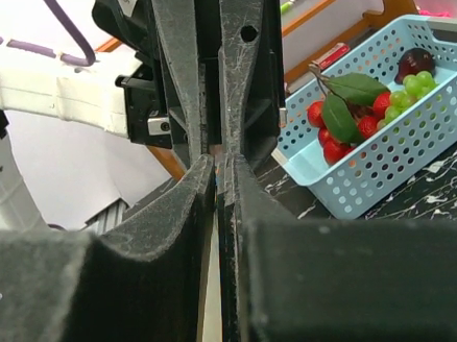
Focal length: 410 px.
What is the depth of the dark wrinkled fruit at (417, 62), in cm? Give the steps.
Real span ~ 5.0 cm
Edges: (398, 68), (433, 58)
Apparent span = sqrt((433 - 398)**2 + (68 - 58)**2) = 36 px
Distance from the camera = focal length * real span / apparent span = 410 * 5.0 / 36 = 56.9 cm
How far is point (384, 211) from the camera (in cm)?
45.4
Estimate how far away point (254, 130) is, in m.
0.210
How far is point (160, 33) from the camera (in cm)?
19.3
